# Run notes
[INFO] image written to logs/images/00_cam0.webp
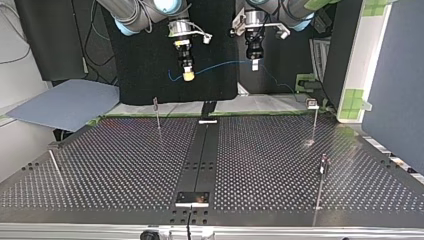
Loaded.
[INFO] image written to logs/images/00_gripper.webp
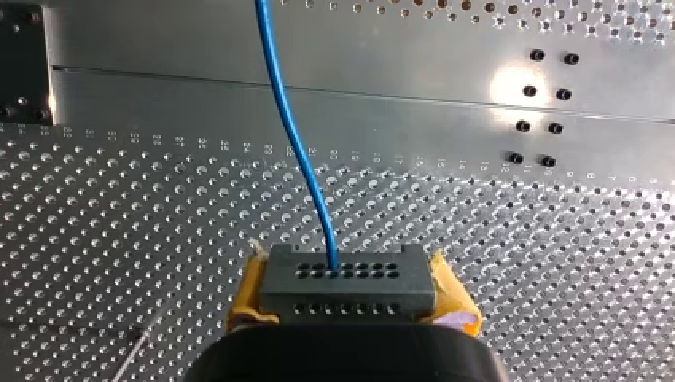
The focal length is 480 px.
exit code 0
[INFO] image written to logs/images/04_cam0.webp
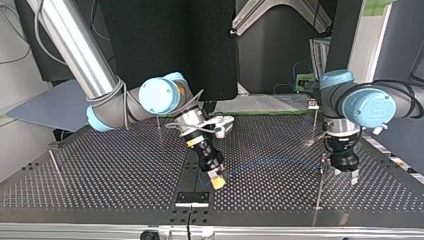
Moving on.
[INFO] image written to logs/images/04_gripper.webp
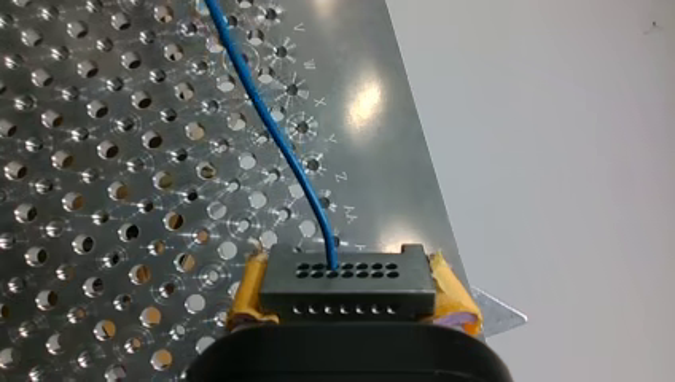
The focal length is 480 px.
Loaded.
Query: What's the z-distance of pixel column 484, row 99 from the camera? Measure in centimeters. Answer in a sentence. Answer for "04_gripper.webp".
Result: Looking through the camera, pixel column 484, row 99 is about 27.8 cm away.
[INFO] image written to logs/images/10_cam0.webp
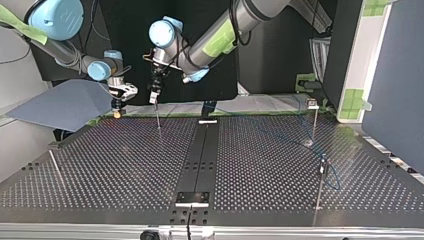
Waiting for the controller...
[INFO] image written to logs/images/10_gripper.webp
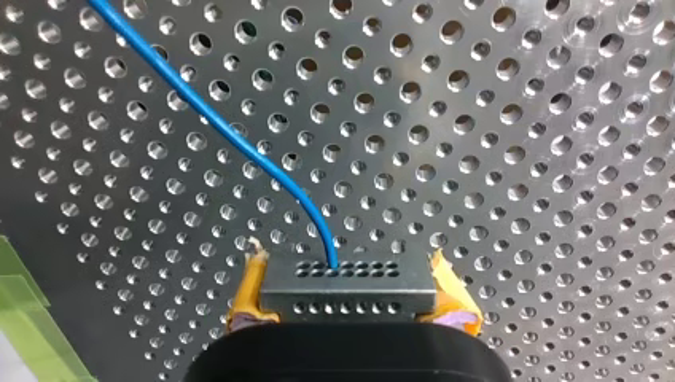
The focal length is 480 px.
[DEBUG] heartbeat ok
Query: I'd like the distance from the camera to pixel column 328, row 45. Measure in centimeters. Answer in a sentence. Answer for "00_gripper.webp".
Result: From where the picture was taken, pixel column 328, row 45 is about 41.0 cm away.
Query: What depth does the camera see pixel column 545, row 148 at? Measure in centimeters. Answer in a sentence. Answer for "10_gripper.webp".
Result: The camera's distance to pixel column 545, row 148 comes out to 21.8 cm.
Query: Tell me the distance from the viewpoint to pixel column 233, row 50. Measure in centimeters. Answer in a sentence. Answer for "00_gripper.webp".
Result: The camera is separated from pixel column 233, row 50 by 41.0 cm.
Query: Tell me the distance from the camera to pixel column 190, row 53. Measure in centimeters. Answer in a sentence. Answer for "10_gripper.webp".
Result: Relative to the camera, pixel column 190, row 53 sits at a depth of 20.2 cm.
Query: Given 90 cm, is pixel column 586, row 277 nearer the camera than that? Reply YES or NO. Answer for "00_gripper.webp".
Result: YES.
